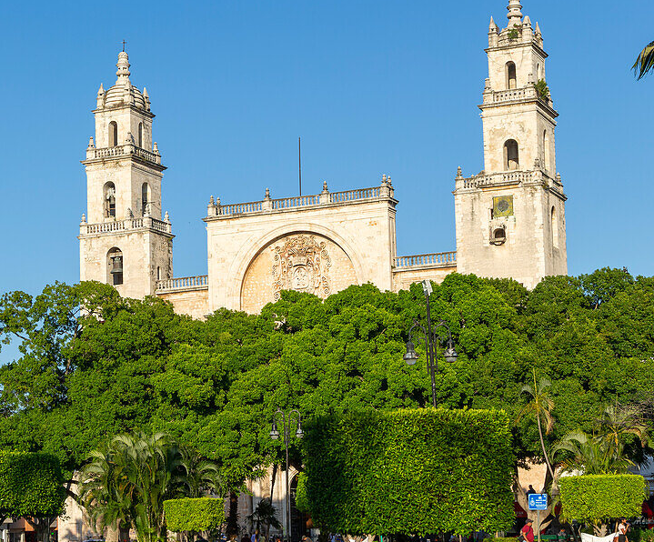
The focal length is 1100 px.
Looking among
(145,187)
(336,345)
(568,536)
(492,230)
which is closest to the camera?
(568,536)

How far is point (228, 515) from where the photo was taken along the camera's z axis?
49.8 m

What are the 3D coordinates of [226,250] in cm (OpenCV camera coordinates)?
(-498, -100, 5441)

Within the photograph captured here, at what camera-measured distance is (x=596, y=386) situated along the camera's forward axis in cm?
3788

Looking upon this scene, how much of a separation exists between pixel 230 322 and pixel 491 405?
1178 centimetres

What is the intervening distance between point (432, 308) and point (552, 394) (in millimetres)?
5585

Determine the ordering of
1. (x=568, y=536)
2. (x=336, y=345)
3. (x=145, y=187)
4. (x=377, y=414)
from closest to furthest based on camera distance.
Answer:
(x=377, y=414)
(x=568, y=536)
(x=336, y=345)
(x=145, y=187)

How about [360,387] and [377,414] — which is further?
[360,387]

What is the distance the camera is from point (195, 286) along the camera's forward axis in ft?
181

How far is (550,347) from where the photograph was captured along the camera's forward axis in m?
39.5

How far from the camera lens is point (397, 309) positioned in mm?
42059

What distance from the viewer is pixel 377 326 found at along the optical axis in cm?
4106

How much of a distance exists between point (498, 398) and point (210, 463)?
10.7 metres

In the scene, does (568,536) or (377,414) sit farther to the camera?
(568,536)

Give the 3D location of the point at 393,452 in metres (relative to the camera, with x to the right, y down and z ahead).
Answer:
(0.77, 2.10, 12.58)

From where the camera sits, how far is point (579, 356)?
1524 inches

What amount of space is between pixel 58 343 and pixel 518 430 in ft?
67.6

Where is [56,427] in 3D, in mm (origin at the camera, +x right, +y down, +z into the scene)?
(-10821, 6296, 44126)

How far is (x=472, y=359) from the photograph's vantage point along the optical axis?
131 feet

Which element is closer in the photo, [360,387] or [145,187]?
[360,387]

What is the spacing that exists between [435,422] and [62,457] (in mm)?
33444

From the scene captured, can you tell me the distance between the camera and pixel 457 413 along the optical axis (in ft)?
41.6

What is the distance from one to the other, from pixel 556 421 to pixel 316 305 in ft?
35.2
